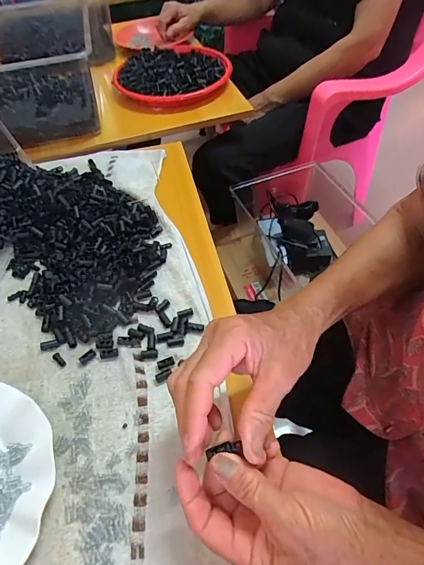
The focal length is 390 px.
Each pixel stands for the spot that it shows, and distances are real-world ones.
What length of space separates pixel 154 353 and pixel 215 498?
6.47 inches

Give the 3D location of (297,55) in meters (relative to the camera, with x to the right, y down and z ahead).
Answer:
(0.205, -0.541, 0.902)

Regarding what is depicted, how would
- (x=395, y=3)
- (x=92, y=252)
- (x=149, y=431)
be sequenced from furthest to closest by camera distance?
1. (x=395, y=3)
2. (x=92, y=252)
3. (x=149, y=431)

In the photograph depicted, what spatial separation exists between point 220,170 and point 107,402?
55.7 cm

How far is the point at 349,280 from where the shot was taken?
1.185 feet

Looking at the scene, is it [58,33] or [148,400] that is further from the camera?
[58,33]

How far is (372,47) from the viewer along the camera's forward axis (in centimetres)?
78.9

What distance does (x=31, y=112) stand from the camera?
64.0 centimetres

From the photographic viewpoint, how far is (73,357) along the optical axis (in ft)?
1.39

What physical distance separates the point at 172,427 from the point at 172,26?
2.811 feet

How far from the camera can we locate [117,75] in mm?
757

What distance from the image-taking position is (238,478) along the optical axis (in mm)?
262

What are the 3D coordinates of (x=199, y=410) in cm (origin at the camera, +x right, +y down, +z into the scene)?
(-0.9, 8.6, 26.4)

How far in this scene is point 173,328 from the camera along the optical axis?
1.413 ft

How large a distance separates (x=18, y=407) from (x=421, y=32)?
1027 mm

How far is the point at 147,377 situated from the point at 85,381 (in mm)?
65

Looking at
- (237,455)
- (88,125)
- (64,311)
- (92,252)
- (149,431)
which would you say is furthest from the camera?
(88,125)

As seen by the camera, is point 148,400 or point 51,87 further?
point 51,87

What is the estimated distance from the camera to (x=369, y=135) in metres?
0.96

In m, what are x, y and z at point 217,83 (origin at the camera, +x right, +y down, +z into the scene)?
(0.011, -0.386, 0.735)

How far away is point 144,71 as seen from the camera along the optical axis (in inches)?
29.51

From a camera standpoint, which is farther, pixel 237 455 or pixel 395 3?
pixel 395 3

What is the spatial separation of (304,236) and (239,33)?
2.052 ft
